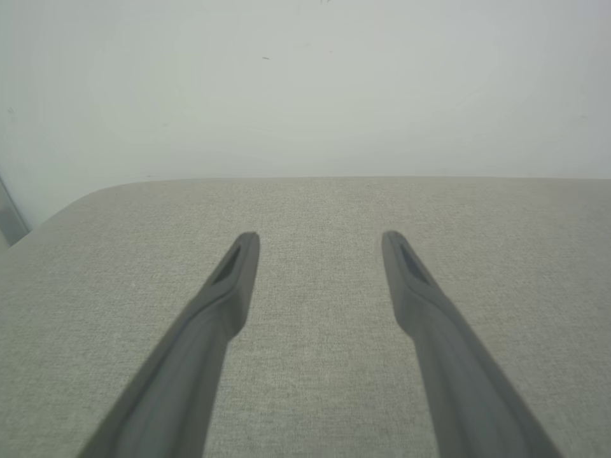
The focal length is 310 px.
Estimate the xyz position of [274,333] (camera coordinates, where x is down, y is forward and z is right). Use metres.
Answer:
(0.078, 0.241, -0.024)

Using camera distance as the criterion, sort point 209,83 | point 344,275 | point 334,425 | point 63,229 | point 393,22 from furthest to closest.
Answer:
point 209,83
point 393,22
point 63,229
point 344,275
point 334,425

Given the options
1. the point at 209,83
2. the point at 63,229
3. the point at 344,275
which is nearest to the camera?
the point at 344,275

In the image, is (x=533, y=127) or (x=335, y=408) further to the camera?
(x=533, y=127)

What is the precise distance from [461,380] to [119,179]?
0.798 meters

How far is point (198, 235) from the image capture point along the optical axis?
355 mm

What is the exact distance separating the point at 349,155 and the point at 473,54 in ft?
0.974

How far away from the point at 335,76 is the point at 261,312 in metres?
0.479

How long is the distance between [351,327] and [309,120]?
0.476m

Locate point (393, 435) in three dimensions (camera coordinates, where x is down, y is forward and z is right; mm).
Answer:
(123, 184, 52)

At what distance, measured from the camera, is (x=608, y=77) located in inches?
21.26

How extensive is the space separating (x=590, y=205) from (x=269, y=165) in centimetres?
55.3

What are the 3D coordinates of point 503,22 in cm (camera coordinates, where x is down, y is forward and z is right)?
(-36.7, 50.6, 34.8)

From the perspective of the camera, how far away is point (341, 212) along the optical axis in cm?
38.5

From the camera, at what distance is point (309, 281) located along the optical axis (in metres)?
0.283

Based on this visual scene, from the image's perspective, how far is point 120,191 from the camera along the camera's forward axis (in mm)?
495

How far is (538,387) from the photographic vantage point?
0.197 meters

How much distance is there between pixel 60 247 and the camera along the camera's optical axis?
0.364 meters

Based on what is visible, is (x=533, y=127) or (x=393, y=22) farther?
(x=533, y=127)

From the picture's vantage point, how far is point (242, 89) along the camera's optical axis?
1.940 ft

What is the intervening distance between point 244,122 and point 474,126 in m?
0.466

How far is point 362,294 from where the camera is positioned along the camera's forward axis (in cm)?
26.8

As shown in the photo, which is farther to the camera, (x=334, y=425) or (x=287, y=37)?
(x=287, y=37)
